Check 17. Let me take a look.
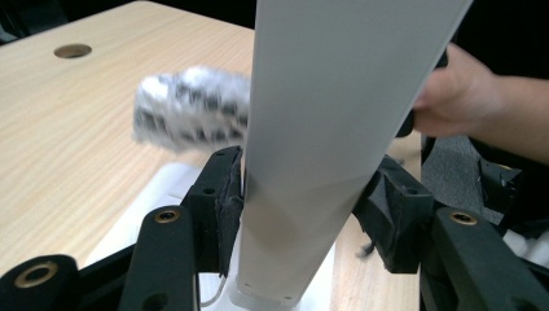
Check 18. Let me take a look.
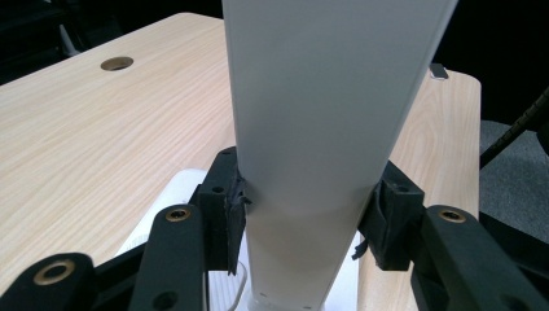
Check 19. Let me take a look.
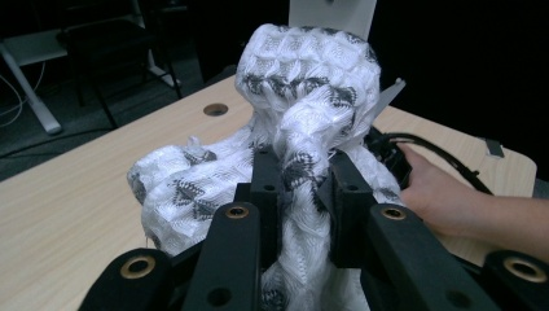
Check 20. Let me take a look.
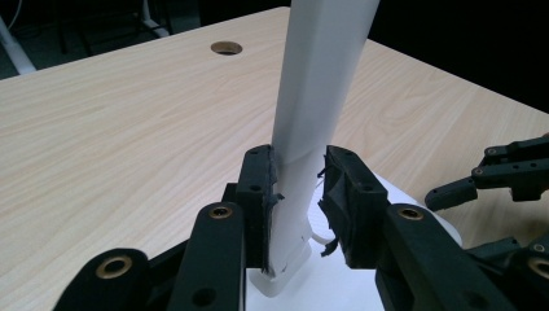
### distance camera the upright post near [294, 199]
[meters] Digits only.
0.134

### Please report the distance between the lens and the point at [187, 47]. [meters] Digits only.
0.424

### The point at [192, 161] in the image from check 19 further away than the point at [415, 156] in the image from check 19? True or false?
false

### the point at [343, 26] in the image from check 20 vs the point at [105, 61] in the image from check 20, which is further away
point at [105, 61] in the image from check 20

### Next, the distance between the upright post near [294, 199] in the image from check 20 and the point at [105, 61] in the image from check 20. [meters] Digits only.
0.364

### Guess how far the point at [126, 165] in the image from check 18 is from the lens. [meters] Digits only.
0.288

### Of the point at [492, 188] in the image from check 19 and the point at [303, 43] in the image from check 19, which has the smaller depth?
point at [303, 43] in the image from check 19

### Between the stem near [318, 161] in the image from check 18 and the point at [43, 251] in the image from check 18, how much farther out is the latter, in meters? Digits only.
0.141

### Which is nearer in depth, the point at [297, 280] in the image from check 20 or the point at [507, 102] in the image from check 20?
point at [297, 280] in the image from check 20

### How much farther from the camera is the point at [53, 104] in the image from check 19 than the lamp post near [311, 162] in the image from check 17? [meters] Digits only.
1.606

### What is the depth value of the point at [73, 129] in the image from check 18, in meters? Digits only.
0.328

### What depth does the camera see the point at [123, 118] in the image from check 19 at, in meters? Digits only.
1.565

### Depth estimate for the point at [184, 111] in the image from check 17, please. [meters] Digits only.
0.170

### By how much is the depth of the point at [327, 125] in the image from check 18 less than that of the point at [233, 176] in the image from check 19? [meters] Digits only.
0.034

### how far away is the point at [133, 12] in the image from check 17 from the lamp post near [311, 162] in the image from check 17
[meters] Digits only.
0.621

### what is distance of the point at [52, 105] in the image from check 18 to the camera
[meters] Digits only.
0.361

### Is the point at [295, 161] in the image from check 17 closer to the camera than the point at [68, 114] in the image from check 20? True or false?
true

